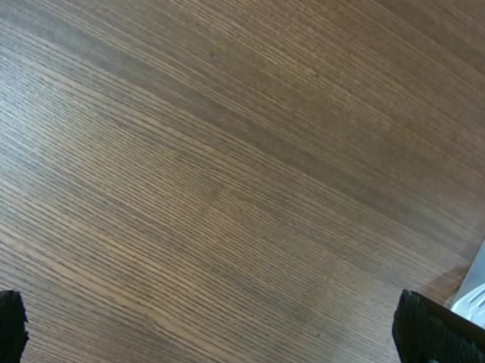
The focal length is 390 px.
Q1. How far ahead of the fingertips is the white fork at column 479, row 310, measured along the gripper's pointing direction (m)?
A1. 0.146 m.

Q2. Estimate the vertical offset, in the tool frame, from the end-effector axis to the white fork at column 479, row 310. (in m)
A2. 0.149 m down.

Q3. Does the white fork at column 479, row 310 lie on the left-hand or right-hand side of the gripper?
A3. Right.

